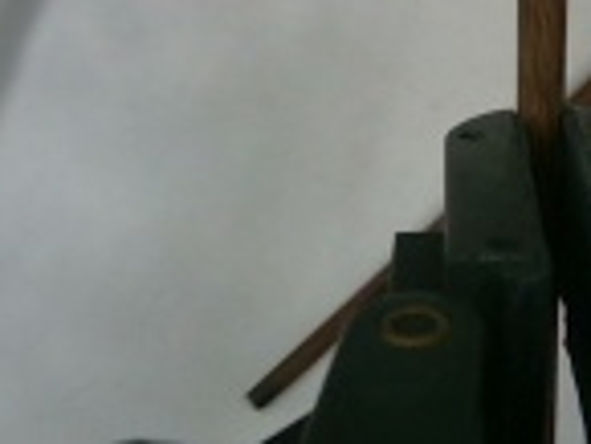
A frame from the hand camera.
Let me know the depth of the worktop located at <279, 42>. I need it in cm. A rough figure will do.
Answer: about 18 cm
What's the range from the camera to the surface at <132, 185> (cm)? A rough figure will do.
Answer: about 18 cm
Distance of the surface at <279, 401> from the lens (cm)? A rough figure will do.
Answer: about 18 cm
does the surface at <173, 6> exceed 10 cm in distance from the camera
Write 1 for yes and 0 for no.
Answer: 1
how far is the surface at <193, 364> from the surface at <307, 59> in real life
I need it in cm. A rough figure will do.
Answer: about 6 cm
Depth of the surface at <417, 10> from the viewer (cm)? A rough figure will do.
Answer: about 17 cm
